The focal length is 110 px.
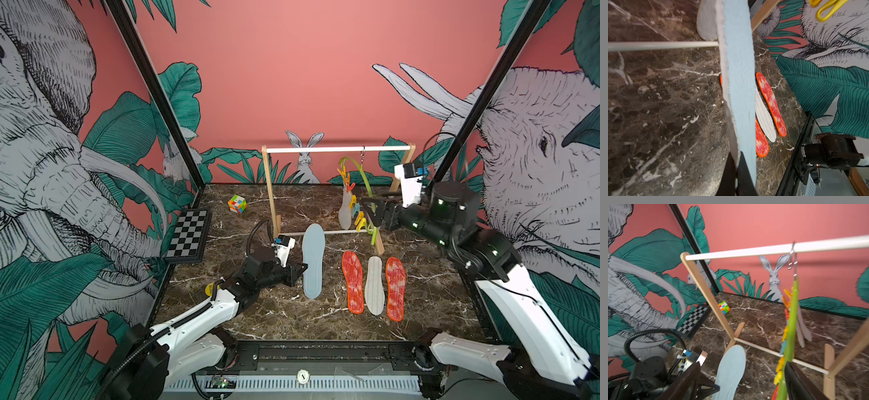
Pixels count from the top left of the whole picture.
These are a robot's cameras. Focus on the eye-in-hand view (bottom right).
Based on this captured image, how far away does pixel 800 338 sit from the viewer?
40.7 cm

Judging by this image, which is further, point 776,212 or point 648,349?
point 648,349

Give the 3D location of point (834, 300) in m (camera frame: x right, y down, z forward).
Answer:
(0.480, -0.008, 0.534)

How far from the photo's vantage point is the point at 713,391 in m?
0.341

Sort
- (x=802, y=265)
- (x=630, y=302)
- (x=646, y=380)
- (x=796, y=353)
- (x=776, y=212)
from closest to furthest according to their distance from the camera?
(x=646, y=380) → (x=776, y=212) → (x=796, y=353) → (x=802, y=265) → (x=630, y=302)

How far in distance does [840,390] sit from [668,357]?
0.839 m

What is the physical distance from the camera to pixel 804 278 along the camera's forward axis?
545 millimetres

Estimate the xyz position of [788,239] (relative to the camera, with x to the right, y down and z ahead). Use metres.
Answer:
(0.220, -0.253, 0.479)

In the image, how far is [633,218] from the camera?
0.534m

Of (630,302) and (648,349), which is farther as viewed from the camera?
(648,349)

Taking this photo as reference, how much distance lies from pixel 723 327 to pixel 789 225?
1.947ft

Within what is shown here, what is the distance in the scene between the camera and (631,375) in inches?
10.51

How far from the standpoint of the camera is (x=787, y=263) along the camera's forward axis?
1.793ft

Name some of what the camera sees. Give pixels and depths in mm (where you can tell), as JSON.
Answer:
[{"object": "light grey insole", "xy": [732, 371], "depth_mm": 345}, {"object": "lime-green hanger", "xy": [792, 323]}]

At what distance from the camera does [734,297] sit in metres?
0.867

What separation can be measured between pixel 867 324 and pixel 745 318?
534mm

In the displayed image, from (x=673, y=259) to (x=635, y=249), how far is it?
175mm

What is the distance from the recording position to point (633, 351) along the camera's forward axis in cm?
60.5
